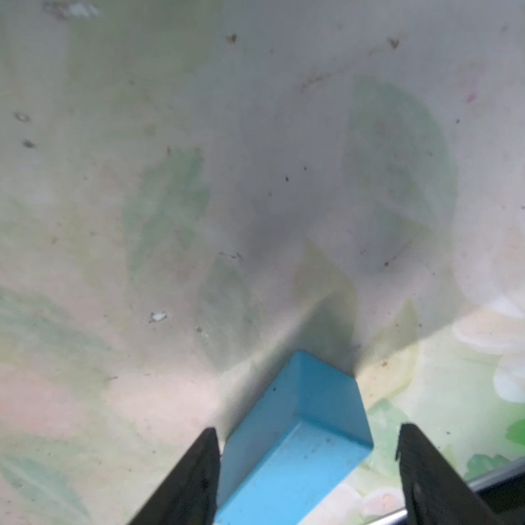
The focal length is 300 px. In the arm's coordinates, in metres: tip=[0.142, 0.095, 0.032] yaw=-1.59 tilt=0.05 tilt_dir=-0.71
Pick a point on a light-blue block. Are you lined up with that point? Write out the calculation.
Light-blue block: at (293, 452)
Where the gripper would land: (302, 433)
Gap right in the picture ≈ -0.003 m
Gap up in the picture ≈ 0.001 m
Picture right, in the arm's axes = (cos(yaw), sin(yaw)) = (cos(-1.59), sin(-1.59)) = (-0.019, -1.000)
Picture up, in the arm's axes = (-sin(yaw), cos(yaw)) = (1.000, -0.019)
Move = gap right × picture right + gap up × picture up = -0.003 × (-0.019, -1.000) + 0.001 × (1.000, -0.019) = (0.001, 0.003) m
Goal = tip + move = (0.142, 0.095) + (0.001, 0.003) = (0.143, 0.098) m
Length of the move = √(0.001² + 0.003²) = 0.003 m
Lined up (within 0.02 m)? 0.003 < 0.02, so yes
